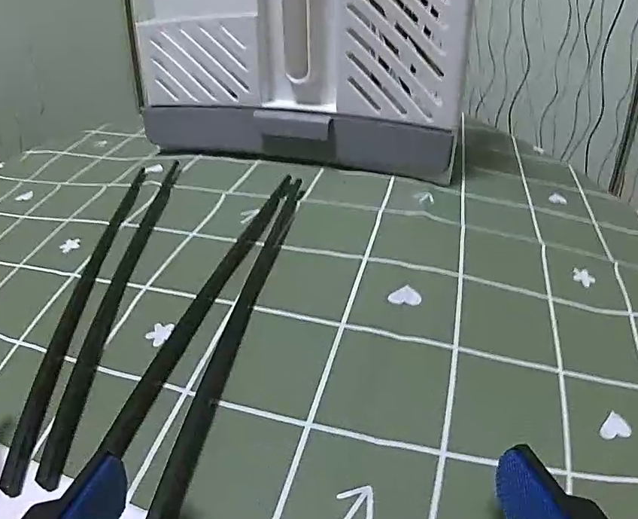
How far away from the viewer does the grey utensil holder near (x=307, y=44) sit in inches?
Relative to the camera, the grey utensil holder near (x=307, y=44) sits at a depth of 11.2 in.

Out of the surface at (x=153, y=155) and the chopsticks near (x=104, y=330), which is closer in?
When the surface at (x=153, y=155) and the chopsticks near (x=104, y=330) are compared by distance to the camera, the closer is the chopsticks near (x=104, y=330).

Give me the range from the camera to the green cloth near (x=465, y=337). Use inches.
In camera coordinates, the green cloth near (x=465, y=337) has a depth of 7.4 in.

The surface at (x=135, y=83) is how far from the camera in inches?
The image puts the surface at (x=135, y=83) at a depth of 35.3 in.

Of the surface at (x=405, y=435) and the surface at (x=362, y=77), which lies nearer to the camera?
Between the surface at (x=405, y=435) and the surface at (x=362, y=77), the one closer to the camera is the surface at (x=405, y=435).

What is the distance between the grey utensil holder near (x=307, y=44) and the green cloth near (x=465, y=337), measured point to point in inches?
The grey utensil holder near (x=307, y=44) and the green cloth near (x=465, y=337) are 8.3 in apart.

